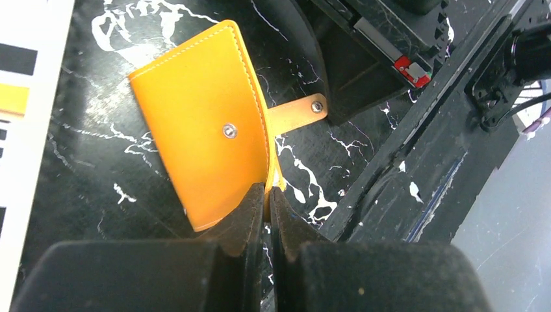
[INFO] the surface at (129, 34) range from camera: 0.17 meters
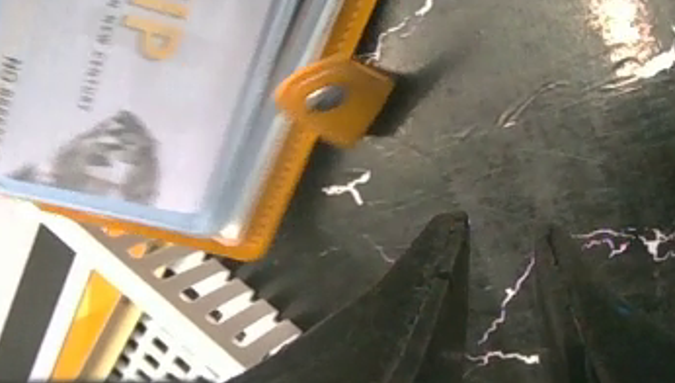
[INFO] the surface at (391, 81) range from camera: 0.22 meters
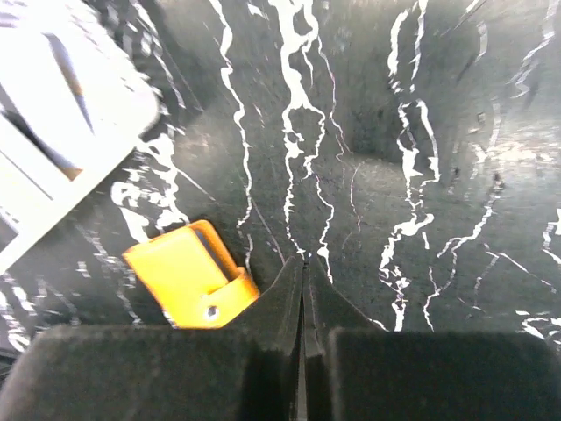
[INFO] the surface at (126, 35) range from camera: 0.22 meters
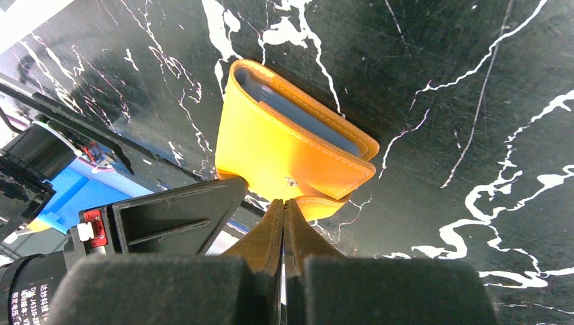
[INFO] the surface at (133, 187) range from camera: 0.48 meters
